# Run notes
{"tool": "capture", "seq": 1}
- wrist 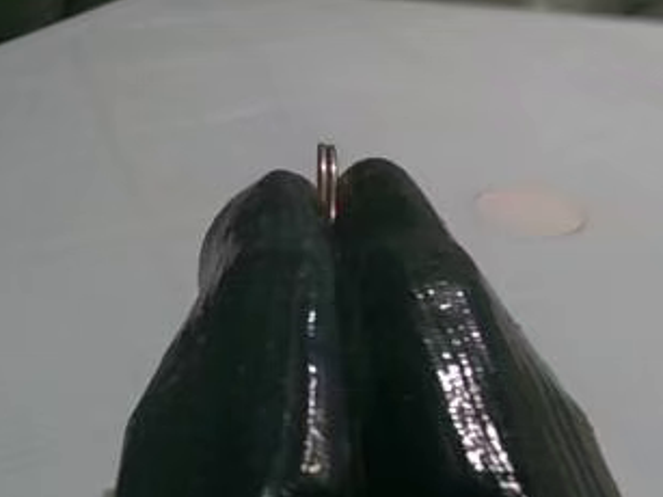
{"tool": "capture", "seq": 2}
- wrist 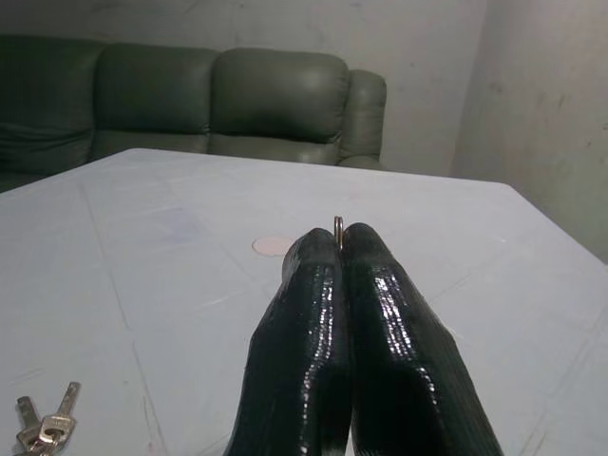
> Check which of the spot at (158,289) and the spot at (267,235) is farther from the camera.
It's the spot at (267,235).
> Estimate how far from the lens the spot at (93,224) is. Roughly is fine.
Maybe 0.43m.
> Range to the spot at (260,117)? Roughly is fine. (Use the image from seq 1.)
Depth: 0.46m.
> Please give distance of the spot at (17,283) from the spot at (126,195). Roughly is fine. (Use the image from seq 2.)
Roughly 0.24m.
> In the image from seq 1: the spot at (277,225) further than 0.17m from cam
Nope
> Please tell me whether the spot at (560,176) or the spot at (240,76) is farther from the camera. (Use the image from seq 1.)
The spot at (240,76) is more distant.
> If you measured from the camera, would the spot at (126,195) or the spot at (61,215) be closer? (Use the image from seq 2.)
That would be the spot at (61,215).
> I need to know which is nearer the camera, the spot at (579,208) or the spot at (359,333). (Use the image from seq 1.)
The spot at (359,333) is closer.
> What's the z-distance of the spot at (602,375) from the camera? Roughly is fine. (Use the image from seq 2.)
Estimated at 0.26m.
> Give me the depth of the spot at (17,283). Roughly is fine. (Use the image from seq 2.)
0.31m from the camera.
